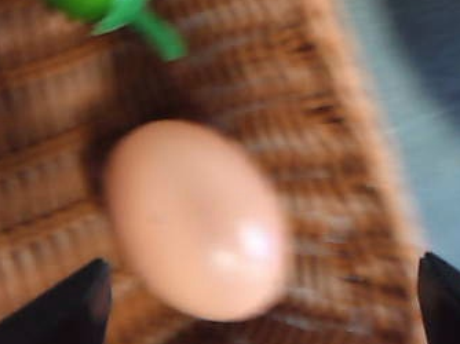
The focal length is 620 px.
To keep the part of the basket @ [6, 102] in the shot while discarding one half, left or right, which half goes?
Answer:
right
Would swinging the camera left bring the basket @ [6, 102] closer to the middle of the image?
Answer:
yes
